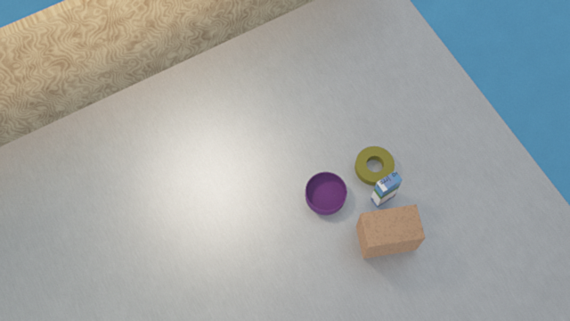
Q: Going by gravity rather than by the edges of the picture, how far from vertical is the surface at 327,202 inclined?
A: Around 90 deg.
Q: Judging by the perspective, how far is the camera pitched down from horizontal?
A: Around 67 deg.
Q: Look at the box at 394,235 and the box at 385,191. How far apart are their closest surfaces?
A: Around 2.8 cm.
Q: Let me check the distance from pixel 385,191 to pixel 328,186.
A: Around 12.6 cm.
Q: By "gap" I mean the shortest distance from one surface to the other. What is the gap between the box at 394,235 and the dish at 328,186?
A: Around 4.0 cm.
